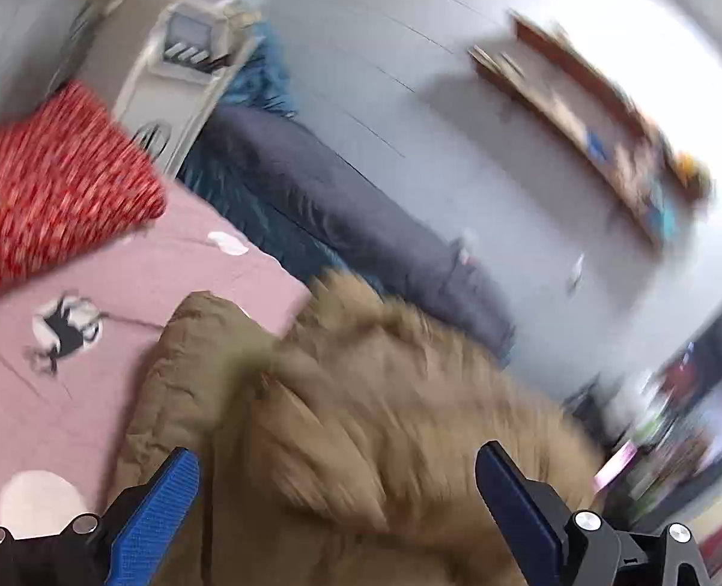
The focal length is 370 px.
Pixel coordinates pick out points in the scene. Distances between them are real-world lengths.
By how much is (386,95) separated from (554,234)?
1.031m

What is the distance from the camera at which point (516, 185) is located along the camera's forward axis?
1.512 m

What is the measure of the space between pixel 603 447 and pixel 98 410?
4.670 ft

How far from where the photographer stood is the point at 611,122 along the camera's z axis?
1233mm

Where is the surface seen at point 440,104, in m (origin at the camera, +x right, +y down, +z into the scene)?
(0.384, -0.908, 1.576)

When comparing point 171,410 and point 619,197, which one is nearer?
point 171,410

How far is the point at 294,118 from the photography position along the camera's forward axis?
1.841 metres

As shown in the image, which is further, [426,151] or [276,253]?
[426,151]

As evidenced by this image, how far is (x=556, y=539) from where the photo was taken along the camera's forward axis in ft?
0.193

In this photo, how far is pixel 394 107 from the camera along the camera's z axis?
1661 millimetres

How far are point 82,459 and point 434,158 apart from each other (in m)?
1.719

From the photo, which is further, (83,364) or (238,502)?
(83,364)

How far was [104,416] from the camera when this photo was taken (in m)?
0.242

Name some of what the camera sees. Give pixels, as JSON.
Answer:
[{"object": "tan coat", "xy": [363, 456]}]

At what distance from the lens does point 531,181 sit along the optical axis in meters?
1.478

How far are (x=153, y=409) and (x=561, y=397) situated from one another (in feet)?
5.890

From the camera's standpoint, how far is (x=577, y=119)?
124.1cm

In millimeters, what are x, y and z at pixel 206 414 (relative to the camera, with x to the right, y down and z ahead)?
(-101, 78, 218)
